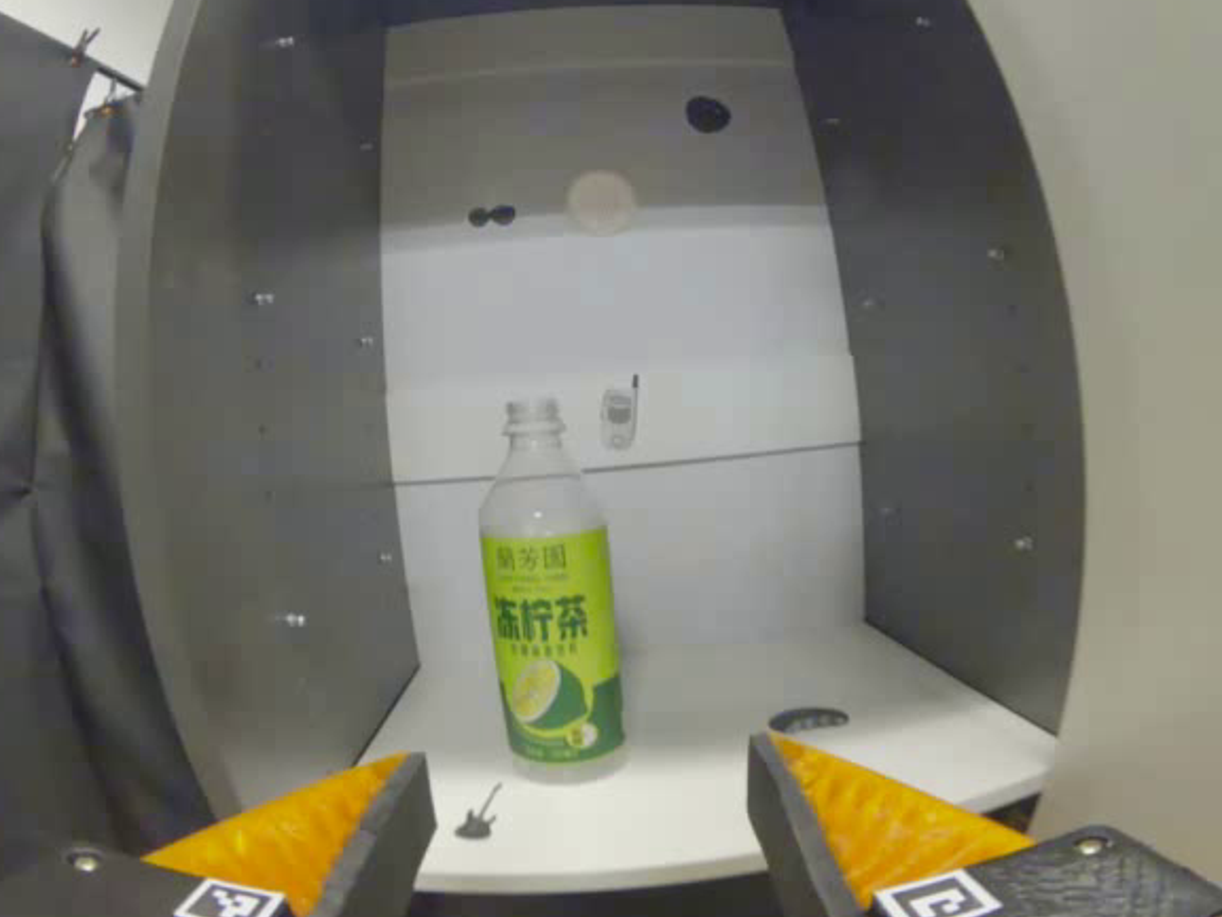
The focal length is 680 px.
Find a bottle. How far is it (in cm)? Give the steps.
Location: (538, 519)
Opposite edges: (487, 595), (611, 583)
Apparent size = √((611 − 487)² + (595 − 583)²) = 125 px
Physical size ≈ 6.1 cm
Distance from the camera = focal length × physical size / apparent size = 680 × 6.1 / 125 = 33.2 cm
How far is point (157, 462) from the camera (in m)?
0.203
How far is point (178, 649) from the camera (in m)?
0.196
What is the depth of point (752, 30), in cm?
53.9
